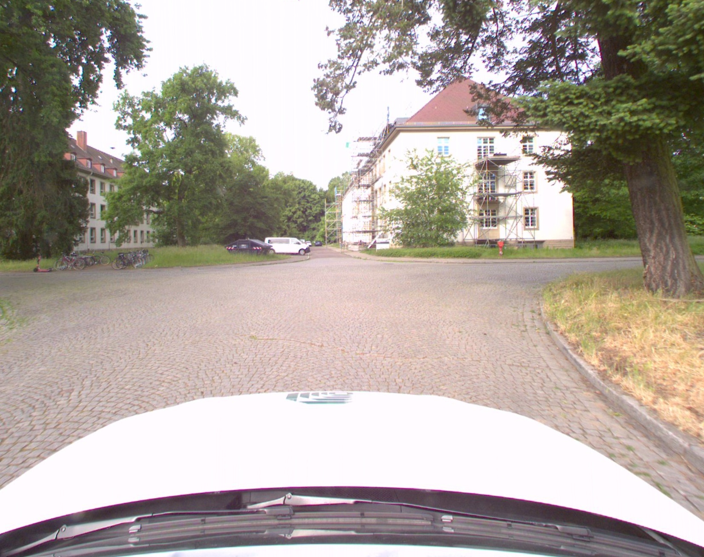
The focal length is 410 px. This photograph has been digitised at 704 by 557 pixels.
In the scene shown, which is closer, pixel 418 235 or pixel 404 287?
pixel 404 287

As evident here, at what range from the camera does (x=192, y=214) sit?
146 ft

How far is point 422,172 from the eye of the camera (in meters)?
39.7

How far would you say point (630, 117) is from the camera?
550cm

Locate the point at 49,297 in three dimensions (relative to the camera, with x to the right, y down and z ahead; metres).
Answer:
(-9.48, 0.61, 12.17)

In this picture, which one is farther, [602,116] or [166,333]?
[166,333]

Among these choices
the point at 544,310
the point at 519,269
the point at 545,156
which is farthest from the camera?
the point at 519,269

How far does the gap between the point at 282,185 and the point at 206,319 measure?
69.1 metres

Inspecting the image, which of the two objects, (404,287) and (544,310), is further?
(404,287)

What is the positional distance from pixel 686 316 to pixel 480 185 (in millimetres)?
32613

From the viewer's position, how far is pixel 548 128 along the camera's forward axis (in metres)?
6.26

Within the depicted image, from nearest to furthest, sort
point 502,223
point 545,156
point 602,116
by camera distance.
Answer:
point 602,116 → point 545,156 → point 502,223

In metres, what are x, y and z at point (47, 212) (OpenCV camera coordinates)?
(-22.61, -4.73, 28.25)

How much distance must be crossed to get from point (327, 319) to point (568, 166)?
6.48 metres

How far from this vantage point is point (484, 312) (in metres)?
9.07

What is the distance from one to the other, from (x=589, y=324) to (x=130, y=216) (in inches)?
1747

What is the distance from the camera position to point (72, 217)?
30.2 meters

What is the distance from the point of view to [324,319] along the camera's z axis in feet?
25.4

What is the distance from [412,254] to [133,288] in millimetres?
21920

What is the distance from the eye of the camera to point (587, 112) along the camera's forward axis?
18.9ft

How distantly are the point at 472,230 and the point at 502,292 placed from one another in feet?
97.9

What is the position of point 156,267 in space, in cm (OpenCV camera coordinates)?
(-1263, -66, 2545)

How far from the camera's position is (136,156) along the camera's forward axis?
137 feet
